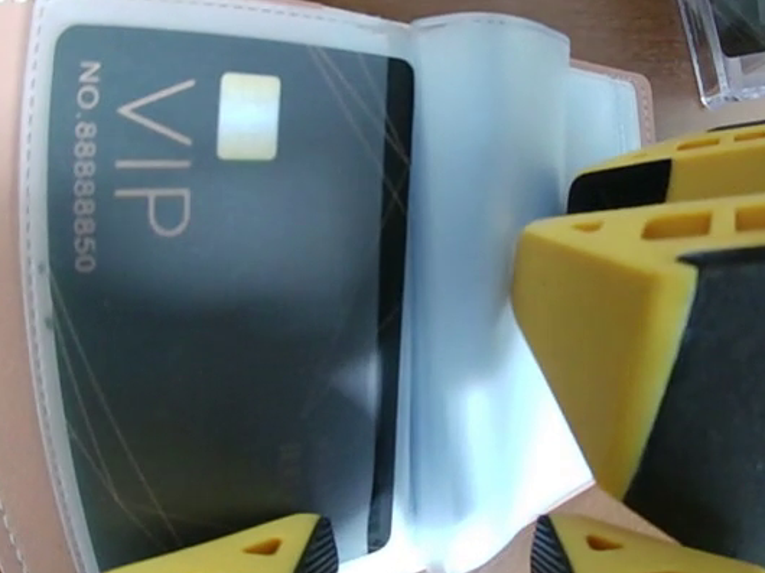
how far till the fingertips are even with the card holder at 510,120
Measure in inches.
approx. 1.4 inches
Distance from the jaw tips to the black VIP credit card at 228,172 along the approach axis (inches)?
approx. 0.5 inches
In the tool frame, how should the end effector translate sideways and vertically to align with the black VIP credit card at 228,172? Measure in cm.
3.0 centimeters to the left, 5.6 centimeters up
